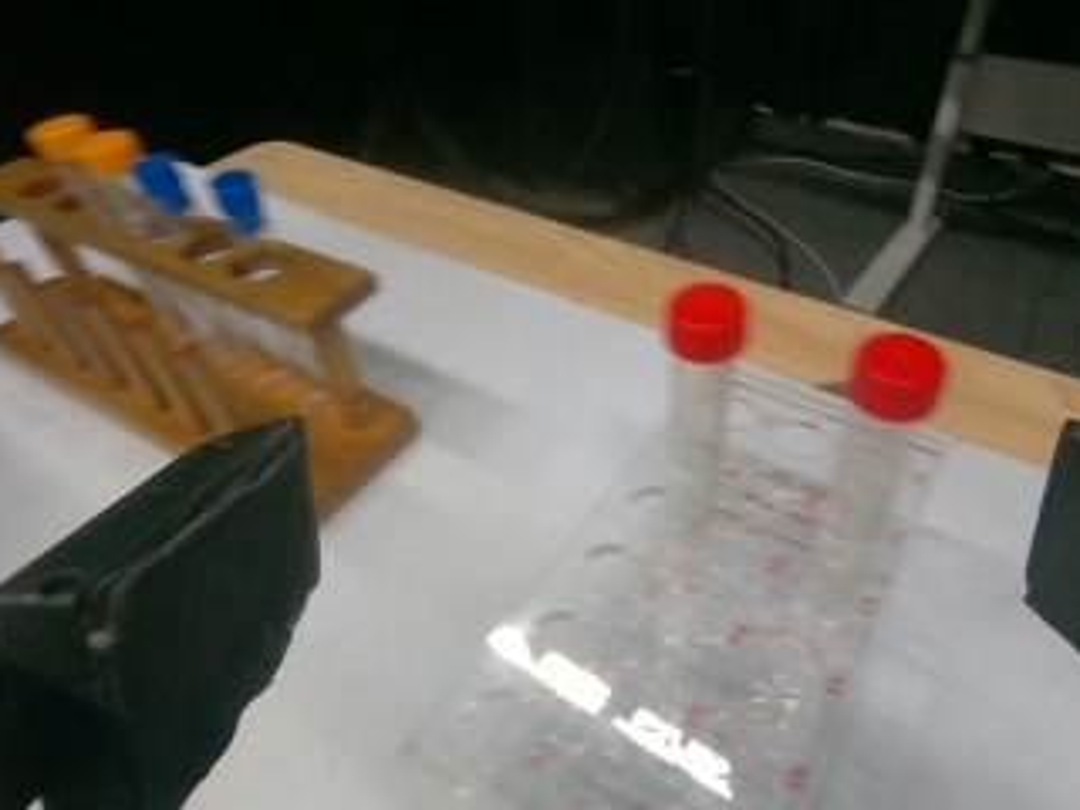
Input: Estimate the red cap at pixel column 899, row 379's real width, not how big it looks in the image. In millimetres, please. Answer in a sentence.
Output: The breadth of the red cap at pixel column 899, row 379 is about 18 millimetres.
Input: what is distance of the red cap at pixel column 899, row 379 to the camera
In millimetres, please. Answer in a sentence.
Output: The distance between the lens and the red cap at pixel column 899, row 379 is 159 millimetres.
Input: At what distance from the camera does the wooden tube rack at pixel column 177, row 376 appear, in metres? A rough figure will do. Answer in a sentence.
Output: From the lens, the wooden tube rack at pixel column 177, row 376 is about 0.30 metres away.
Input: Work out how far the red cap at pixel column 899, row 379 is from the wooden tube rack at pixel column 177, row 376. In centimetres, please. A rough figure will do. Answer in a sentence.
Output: Measured point to point, the red cap at pixel column 899, row 379 and the wooden tube rack at pixel column 177, row 376 are 27 centimetres apart.
